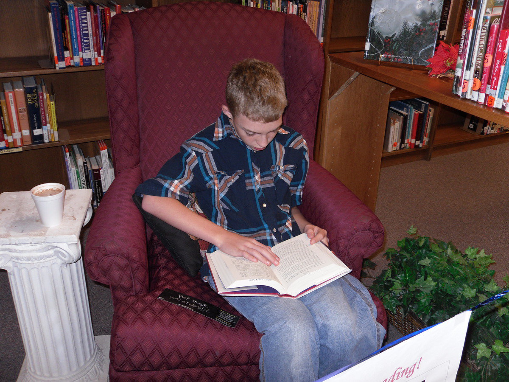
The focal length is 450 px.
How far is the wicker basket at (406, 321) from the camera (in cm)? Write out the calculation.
Edges: (386, 309), (413, 332)
True span ≈ 12.7 cm
Span in pixels = sqrt((413 - 386)^2 + (332 - 309)^2) = 35 px
Distance from the camera = focal length * true span / span in pixels = 450 * 12.7 / 35 = 163.3 cm
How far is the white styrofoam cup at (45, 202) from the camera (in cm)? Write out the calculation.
Edges: (48, 182), (47, 227)
True span ≈ 11.6 cm
Span in pixels = sqrt((48 - 47)^2 + (227 - 182)^2) = 45 px
Distance from the camera = focal length * true span / span in pixels = 450 * 11.6 / 45 = 116.0 cm
